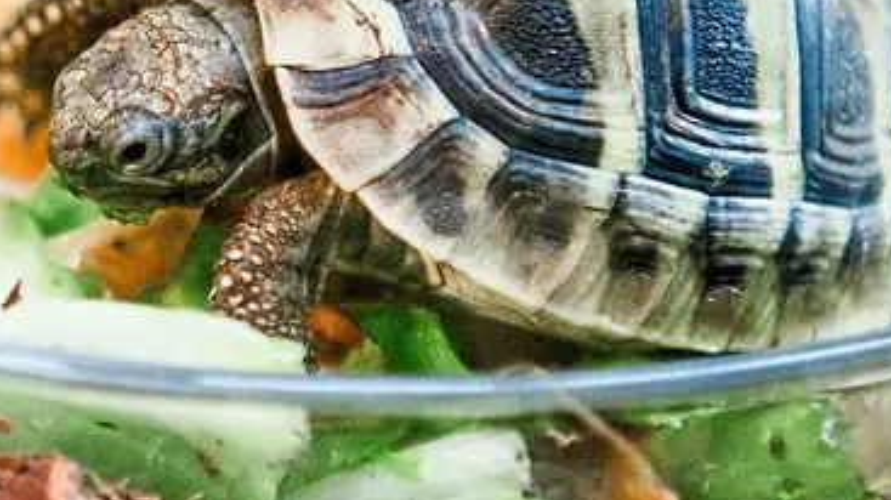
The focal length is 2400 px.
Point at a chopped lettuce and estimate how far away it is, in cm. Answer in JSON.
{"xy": [95, 421], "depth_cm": 18.4}
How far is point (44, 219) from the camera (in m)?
0.234
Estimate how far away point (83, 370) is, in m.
0.181
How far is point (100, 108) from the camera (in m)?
0.217
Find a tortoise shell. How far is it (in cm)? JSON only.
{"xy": [596, 59], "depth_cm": 21.7}
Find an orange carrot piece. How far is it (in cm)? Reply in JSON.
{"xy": [139, 251], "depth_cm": 22.9}
